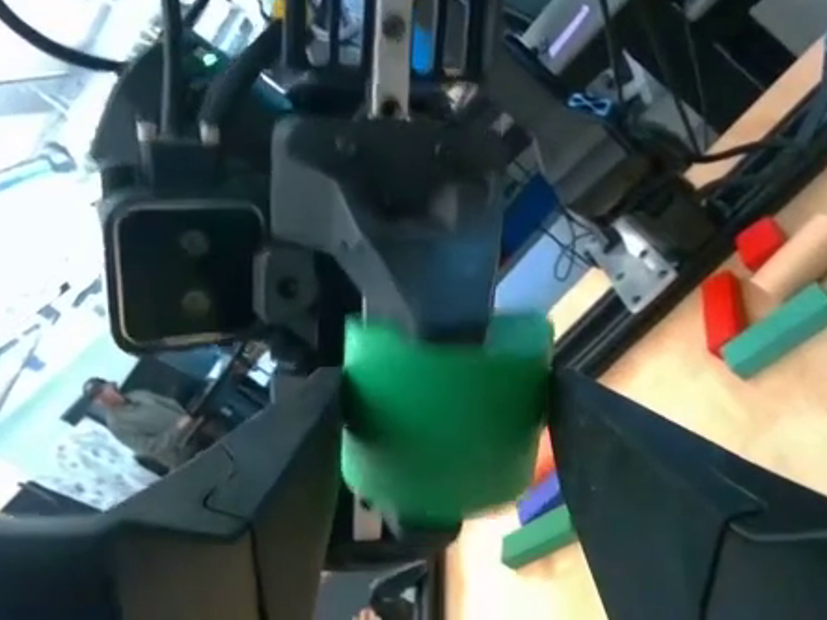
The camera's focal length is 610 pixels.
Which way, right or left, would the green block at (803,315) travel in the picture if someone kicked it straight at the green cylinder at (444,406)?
Left

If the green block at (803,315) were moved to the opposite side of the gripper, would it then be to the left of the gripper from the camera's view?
Yes

